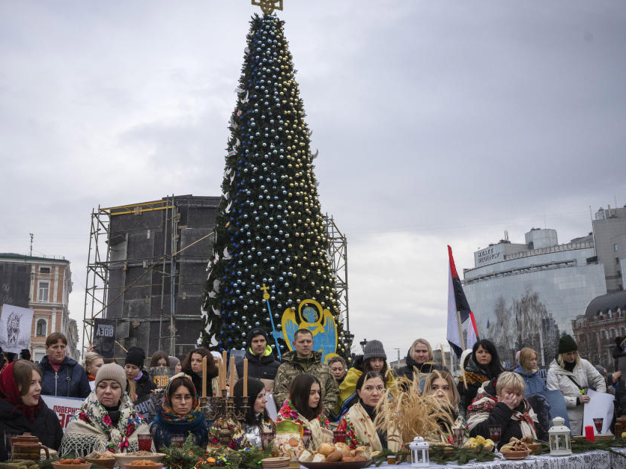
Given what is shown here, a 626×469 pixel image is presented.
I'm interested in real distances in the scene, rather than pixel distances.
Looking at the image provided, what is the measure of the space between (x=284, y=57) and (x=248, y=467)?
40.1 feet

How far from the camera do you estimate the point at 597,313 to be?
240ft

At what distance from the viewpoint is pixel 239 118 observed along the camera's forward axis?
47.1 ft

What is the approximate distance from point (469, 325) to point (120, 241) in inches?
972

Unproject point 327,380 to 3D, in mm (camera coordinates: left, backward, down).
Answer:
(-156, -7029, 1599)

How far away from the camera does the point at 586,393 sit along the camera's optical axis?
23.9ft

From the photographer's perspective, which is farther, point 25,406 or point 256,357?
point 256,357

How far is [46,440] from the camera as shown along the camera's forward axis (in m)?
4.64

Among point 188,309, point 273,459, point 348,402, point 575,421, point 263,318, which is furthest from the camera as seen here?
point 188,309

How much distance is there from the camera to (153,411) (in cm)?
635

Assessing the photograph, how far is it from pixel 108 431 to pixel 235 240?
904cm

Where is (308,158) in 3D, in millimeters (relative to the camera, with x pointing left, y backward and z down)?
(120, -14454, -1703)

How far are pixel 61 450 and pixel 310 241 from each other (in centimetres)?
958

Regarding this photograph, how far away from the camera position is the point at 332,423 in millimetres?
5457

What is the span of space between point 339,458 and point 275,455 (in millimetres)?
464

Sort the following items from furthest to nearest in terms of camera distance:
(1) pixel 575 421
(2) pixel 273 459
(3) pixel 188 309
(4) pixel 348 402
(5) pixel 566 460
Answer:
(3) pixel 188 309, (1) pixel 575 421, (4) pixel 348 402, (5) pixel 566 460, (2) pixel 273 459

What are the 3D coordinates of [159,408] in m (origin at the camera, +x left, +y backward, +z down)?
(1.17, -4.83, 1.33)

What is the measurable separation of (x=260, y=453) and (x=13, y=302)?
5197 cm

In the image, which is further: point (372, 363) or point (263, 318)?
point (263, 318)

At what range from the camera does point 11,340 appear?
8.64 m

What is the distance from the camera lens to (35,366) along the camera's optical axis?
4658 millimetres

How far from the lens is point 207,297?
13.9 m
